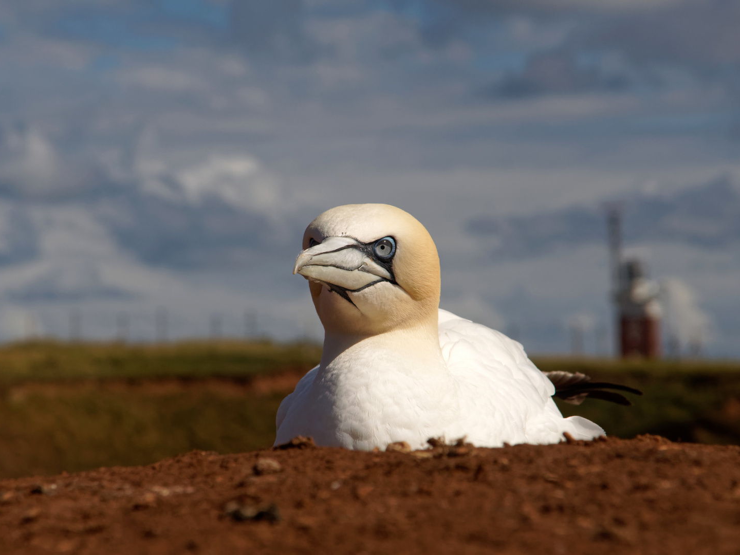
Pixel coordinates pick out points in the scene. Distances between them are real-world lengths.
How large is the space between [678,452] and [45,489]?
12.7 feet

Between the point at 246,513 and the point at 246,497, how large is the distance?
0.31 meters

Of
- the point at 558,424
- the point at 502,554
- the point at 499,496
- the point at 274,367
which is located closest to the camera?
the point at 502,554

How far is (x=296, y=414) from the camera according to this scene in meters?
6.01

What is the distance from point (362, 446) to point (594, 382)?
146 inches

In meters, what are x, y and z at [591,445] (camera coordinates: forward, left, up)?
(5.51, -1.48, -1.12)

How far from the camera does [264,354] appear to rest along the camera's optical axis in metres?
34.7

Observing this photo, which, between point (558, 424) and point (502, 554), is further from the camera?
point (558, 424)

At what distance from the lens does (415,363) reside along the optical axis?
579cm

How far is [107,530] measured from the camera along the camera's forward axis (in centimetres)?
397

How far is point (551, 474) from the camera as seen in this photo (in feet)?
14.6

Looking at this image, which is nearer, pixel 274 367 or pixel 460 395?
pixel 460 395

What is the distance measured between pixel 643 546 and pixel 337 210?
10.7 feet

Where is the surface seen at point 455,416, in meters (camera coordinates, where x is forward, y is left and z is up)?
(5.77, -0.60, -0.97)

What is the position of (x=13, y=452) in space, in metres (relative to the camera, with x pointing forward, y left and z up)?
(22.83, 9.89, -4.86)

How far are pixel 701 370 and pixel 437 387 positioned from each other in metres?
28.9

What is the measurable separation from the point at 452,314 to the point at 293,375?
71.5 feet

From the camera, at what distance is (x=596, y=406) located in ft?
85.4

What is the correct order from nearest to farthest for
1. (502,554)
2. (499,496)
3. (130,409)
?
(502,554) < (499,496) < (130,409)

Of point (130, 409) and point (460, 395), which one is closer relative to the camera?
point (460, 395)

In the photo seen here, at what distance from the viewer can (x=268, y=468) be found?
4.78 metres

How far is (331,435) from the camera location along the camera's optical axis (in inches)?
218

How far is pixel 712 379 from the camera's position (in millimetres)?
29601
